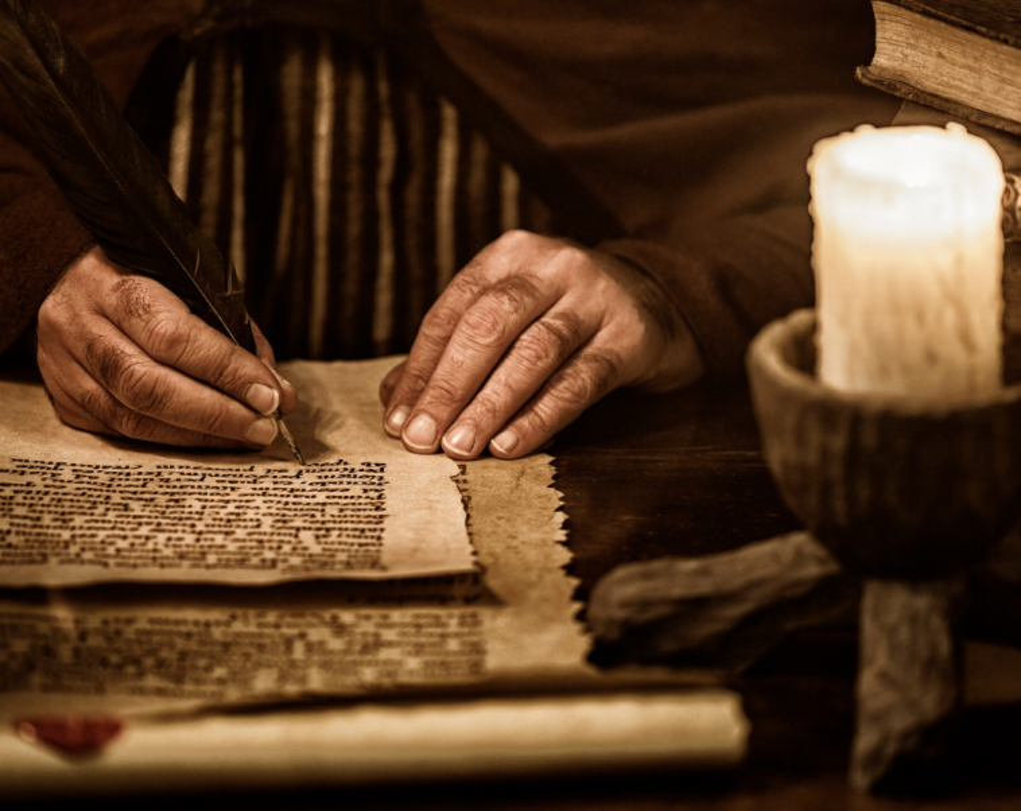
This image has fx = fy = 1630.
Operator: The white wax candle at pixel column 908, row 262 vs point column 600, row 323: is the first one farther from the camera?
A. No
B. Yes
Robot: A. No
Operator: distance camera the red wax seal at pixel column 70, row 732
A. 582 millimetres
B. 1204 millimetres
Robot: A. 582 millimetres
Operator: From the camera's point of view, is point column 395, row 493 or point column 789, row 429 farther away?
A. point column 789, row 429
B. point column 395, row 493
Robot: B. point column 395, row 493
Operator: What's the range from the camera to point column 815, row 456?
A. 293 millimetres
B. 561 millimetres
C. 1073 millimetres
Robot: B. 561 millimetres
